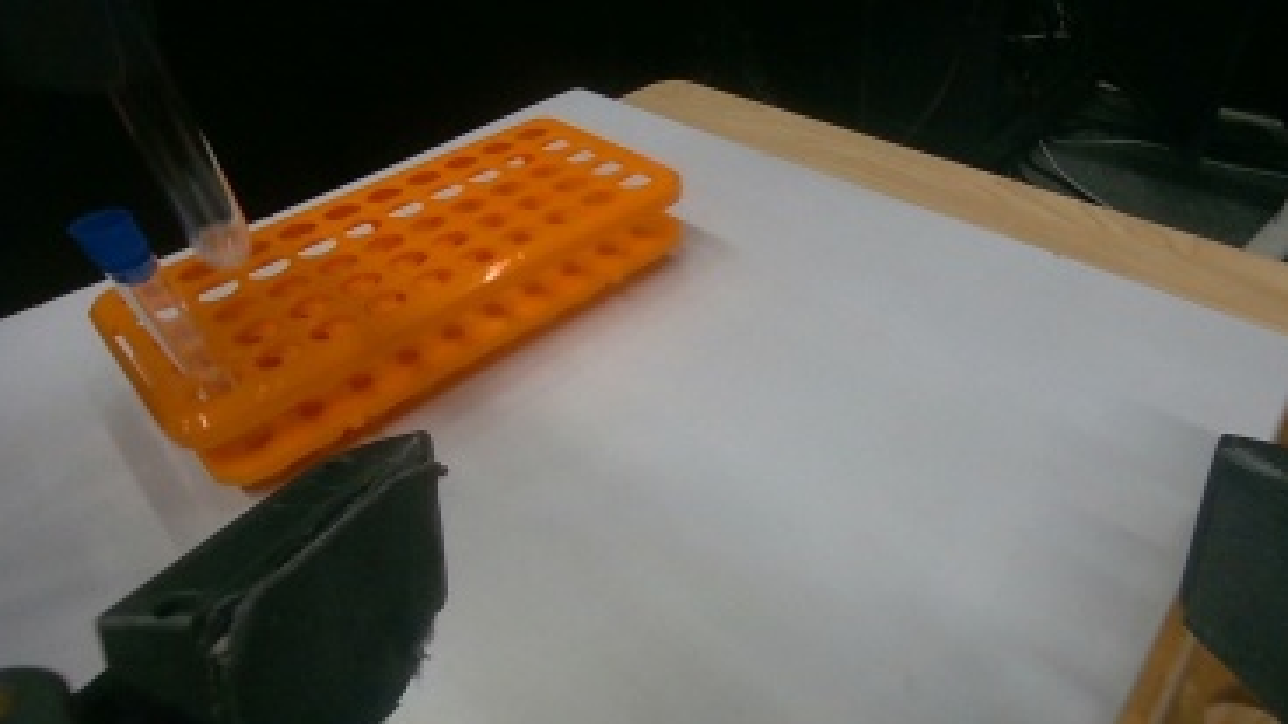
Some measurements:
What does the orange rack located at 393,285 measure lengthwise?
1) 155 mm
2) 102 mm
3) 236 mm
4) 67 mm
3) 236 mm

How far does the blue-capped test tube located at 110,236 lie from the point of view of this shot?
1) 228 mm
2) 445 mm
1) 228 mm

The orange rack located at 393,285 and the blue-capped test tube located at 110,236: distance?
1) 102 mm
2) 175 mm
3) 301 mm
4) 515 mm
1) 102 mm

